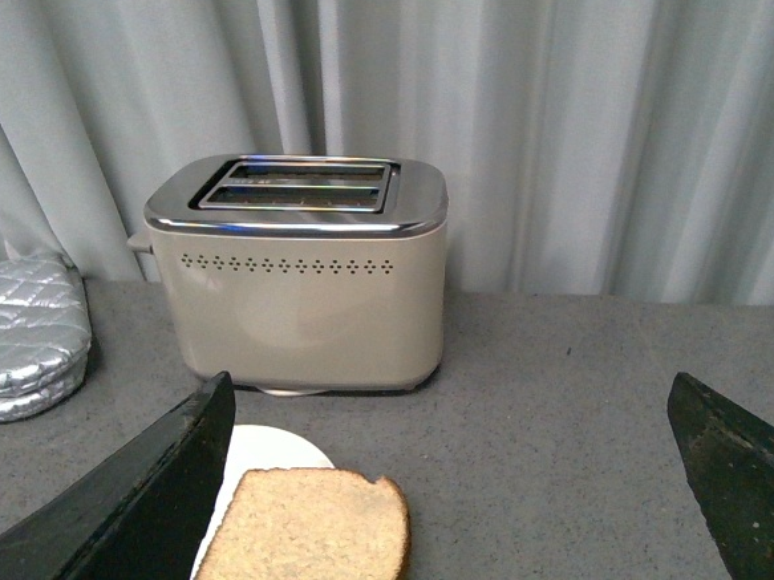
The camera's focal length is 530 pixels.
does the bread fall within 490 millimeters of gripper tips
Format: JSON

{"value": true}

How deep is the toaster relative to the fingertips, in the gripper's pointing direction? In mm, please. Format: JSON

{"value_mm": 282}

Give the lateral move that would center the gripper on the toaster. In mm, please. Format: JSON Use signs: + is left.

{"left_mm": 84}

